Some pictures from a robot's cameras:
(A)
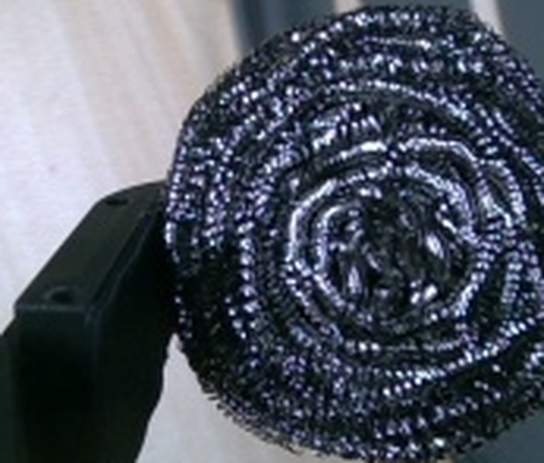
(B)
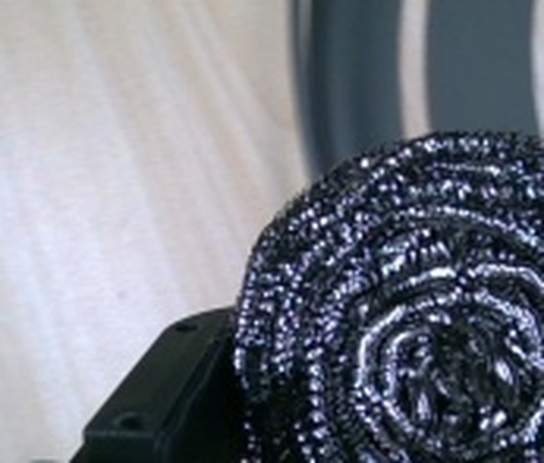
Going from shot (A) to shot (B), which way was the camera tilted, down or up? up
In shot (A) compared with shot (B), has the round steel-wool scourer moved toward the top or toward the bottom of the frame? toward the top
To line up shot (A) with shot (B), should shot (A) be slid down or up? down
